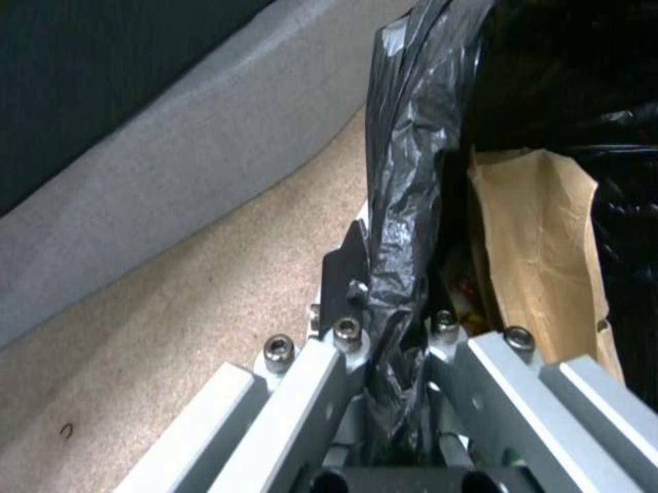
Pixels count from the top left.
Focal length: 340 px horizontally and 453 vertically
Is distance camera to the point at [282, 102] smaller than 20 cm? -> No.
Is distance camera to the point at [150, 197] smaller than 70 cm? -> Yes.
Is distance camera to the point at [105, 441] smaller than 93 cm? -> Yes.
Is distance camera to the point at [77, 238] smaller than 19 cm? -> No.
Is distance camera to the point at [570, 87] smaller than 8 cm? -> No.
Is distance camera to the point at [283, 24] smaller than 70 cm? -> Yes.
